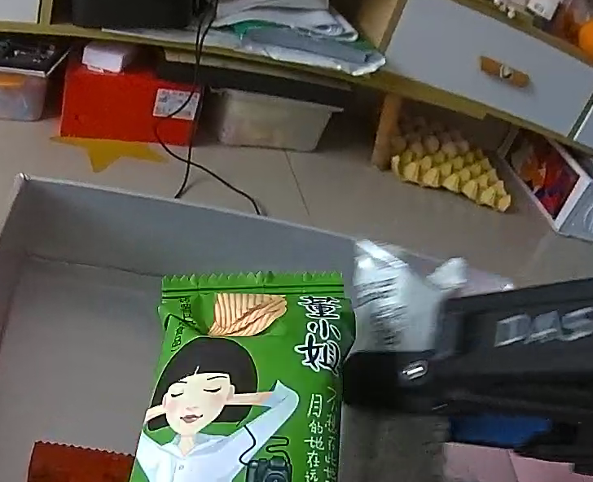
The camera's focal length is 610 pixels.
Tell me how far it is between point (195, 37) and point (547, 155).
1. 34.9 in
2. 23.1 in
1. 34.9 in
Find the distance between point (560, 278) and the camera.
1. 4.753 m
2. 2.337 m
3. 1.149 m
3. 1.149 m
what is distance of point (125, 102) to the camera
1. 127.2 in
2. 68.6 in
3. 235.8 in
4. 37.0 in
4. 37.0 in
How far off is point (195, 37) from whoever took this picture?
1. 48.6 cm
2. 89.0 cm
2. 89.0 cm
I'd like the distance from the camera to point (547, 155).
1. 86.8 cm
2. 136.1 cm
2. 136.1 cm
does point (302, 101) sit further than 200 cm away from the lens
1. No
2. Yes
1. No
